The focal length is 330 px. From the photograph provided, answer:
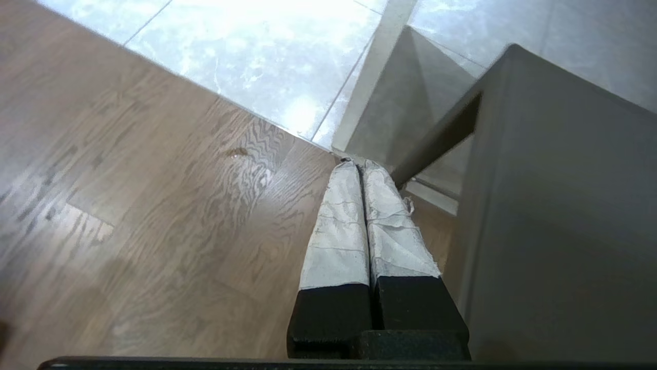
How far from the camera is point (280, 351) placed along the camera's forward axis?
0.768 m

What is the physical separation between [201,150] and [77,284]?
41.8 centimetres

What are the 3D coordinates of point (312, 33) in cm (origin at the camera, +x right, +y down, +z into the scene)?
(-5.4, -51.8, 109.7)

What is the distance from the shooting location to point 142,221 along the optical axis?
32.18 inches

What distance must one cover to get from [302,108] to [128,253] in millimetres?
594

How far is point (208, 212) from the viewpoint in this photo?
84.7 centimetres

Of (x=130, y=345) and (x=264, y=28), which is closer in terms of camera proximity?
(x=130, y=345)

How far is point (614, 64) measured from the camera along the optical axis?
4.273 feet

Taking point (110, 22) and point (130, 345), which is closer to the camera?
point (130, 345)

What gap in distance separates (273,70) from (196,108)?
25.6 cm

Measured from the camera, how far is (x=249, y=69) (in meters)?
1.008

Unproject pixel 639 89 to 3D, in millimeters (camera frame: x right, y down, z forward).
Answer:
(1195, -391, 1275)

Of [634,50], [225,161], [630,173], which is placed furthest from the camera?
[634,50]

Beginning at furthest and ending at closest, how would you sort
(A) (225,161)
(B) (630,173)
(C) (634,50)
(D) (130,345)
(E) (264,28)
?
(C) (634,50), (E) (264,28), (A) (225,161), (D) (130,345), (B) (630,173)

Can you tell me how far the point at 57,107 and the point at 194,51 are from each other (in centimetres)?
39.3

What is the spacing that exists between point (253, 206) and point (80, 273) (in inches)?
16.41

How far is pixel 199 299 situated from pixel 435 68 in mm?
1003

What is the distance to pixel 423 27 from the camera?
1.191 metres

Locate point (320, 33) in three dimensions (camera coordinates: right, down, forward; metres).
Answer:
(-0.031, -0.523, 1.104)

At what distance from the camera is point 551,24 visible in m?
1.324

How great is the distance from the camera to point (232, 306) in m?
0.784

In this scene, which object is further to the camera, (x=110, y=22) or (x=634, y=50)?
(x=634, y=50)

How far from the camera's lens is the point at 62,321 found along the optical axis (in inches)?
28.30
